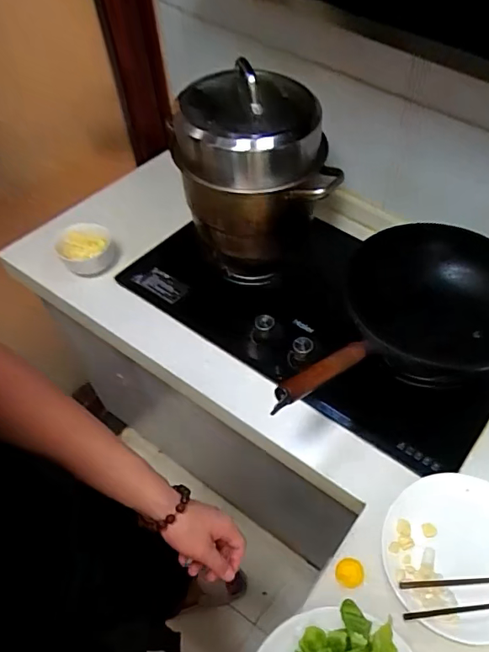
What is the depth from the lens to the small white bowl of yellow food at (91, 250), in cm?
104.1
